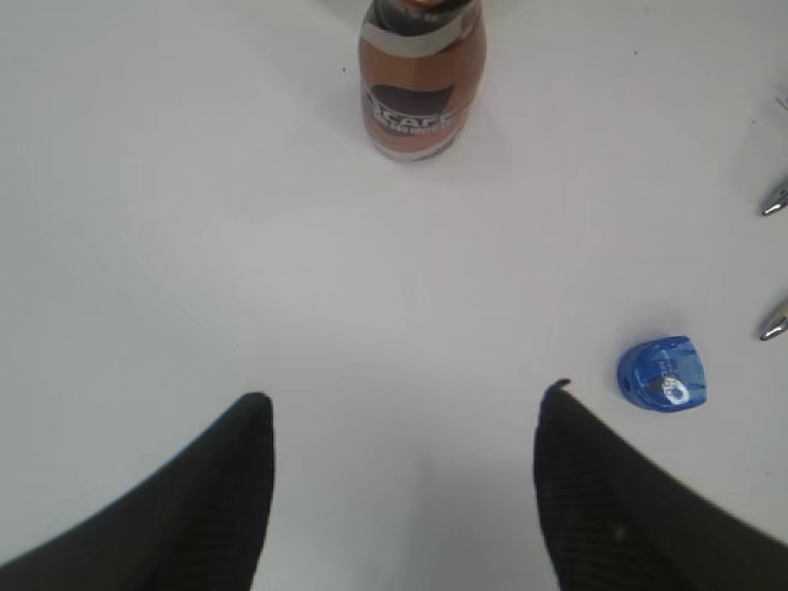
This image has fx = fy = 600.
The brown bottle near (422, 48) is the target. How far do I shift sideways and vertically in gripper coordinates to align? Right by 7 mm and up by 70 mm
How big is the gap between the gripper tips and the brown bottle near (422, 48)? Roughly 163 mm
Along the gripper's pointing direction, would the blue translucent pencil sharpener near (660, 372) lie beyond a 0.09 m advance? Yes
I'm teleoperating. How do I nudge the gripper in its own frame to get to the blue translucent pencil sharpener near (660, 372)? Right by 131 mm, down by 83 mm and forward by 170 mm
